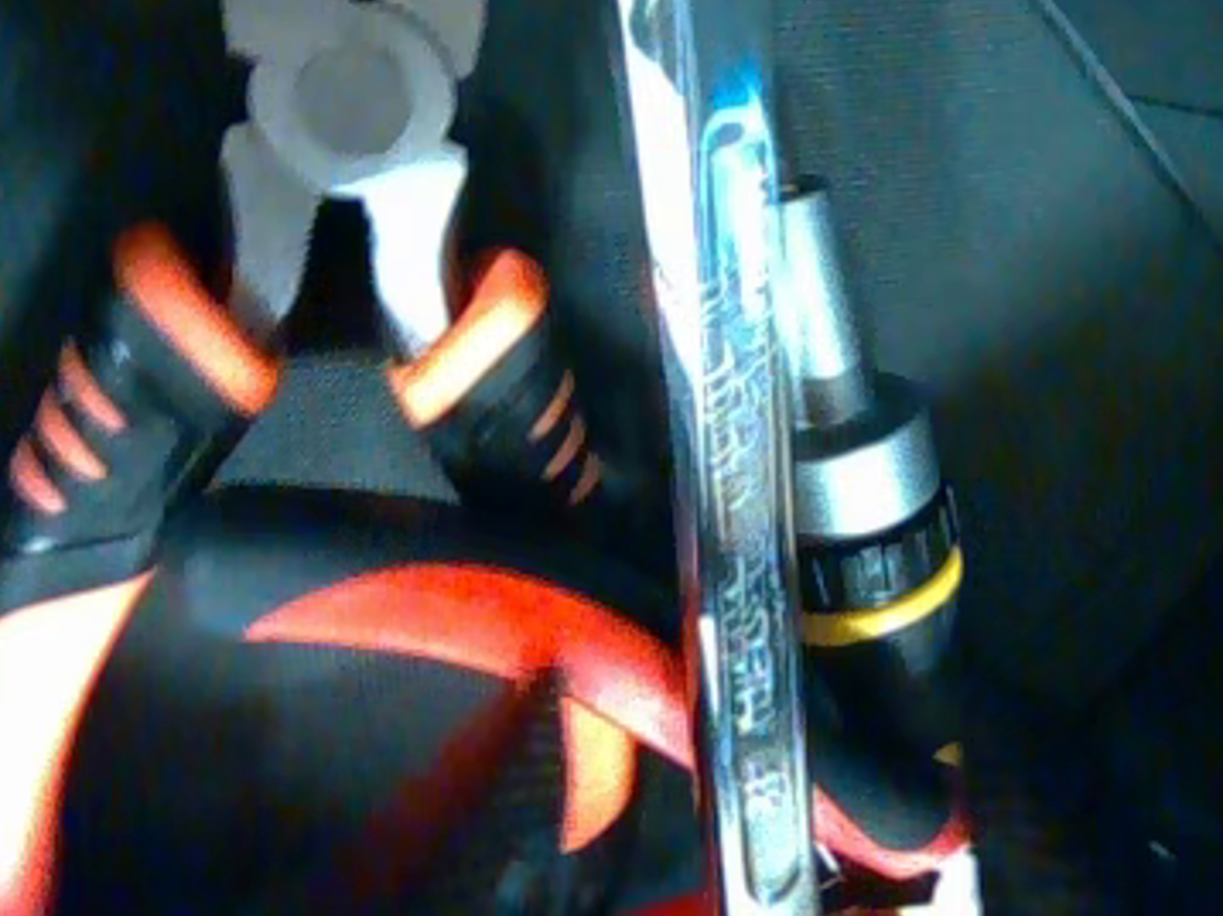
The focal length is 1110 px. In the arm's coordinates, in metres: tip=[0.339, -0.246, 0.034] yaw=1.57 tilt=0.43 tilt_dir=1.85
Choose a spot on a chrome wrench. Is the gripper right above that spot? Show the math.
Chrome wrench: pixel (715, 398)
Going straight down, the gripper lands at: (750, 708)
Gap right in the picture ≈ -0.002 m
Gap up in the picture ≈ 0.029 m
Picture right, in the arm's axes = (cos(yaw), sin(yaw)) = (cos(1.57), sin(1.57)) = (0.001, 1.000)
Picture up, in the arm's axes = (-sin(yaw), cos(yaw)) = (-1.000, 0.001)
Move = gap right × picture right + gap up × picture up = -0.002 × (0.001, 1.000) + 0.029 × (-1.000, 0.001) = (-0.029, -0.002) m
Target = tip + move = (0.339, -0.246) + (-0.029, -0.002) = (0.310, -0.248) m
Distance to move = √((-0.029)² + (-0.002)²) = 0.029 m
Lined up (within 0.02 m)? 0.029 ≥ 0.02, so no
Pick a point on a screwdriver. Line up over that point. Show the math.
Screwdriver: pixel (852, 452)
Going straight down, the gripper lands at: (750, 708)
Gap right in the picture ≈ 0.019 m
Gap up in the picture ≈ 0.013 m
Picture right, in the arm's axes = (cos(yaw), sin(yaw)) = (cos(1.57), sin(1.57)) = (0.001, 1.000)
Picture up, in the arm's axes = (-sin(yaw), cos(yaw)) = (-1.000, 0.001)
Move = gap right × picture right + gap up × picture up = 0.019 × (0.001, 1.000) + 0.013 × (-1.000, 0.001) = (-0.013, 0.019) m
Target = tip + move = (0.339, -0.246) + (-0.013, 0.019) = (0.326, -0.227) m
Distance to move = √((-0.013)² + 0.019²) = 0.023 m
Lined up before moving (within 0.02 m)? 0.023 ≥ 0.02, so no
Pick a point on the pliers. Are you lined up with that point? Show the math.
Pliers: pixel (360, 90)
Going straight down, the gripper lands at: (750, 708)
Gap right in the picture ≈ -0.025 m
Gap up in the picture ≈ 0.051 m
Picture right, in the arm's axes = (cos(yaw), sin(yaw)) = (cos(1.57), sin(1.57)) = (0.001, 1.000)
Picture up, in the arm's axes = (-sin(yaw), cos(yaw)) = (-1.000, 0.001)
Move = gap right × picture right + gap up × picture up = -0.025 × (0.001, 1.000) + 0.051 × (-1.000, 0.001) = (-0.051, -0.025) m
Target = tip + move = (0.339, -0.246) + (-0.051, -0.025) = (0.288, -0.271) m
Distance to move = √((-0.051)² + (-0.025)²) = 0.057 m
Lined up (within 0.02 m)? 0.057 ≥ 0.02, so no
